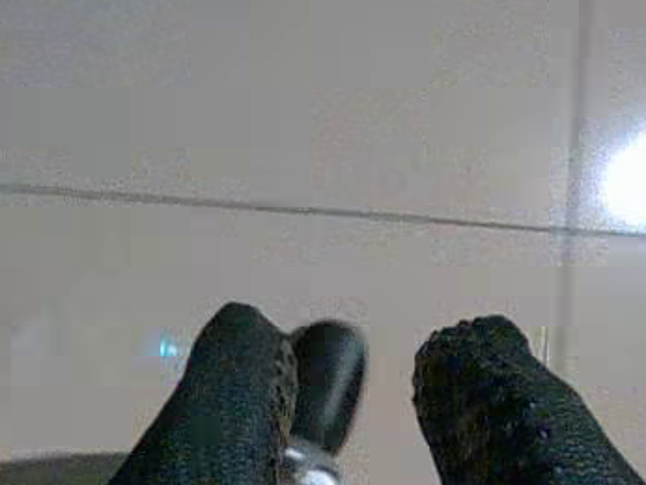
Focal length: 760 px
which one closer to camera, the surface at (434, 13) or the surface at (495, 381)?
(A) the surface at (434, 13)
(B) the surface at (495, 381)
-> (B) the surface at (495, 381)
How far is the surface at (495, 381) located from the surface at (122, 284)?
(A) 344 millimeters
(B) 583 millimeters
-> (B) 583 millimeters
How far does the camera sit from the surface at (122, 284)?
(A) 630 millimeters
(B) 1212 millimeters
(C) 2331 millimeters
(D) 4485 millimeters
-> (A) 630 millimeters
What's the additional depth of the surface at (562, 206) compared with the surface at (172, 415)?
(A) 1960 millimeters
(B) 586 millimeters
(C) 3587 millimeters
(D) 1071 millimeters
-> (B) 586 millimeters
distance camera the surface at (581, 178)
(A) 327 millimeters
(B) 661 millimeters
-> (B) 661 millimeters
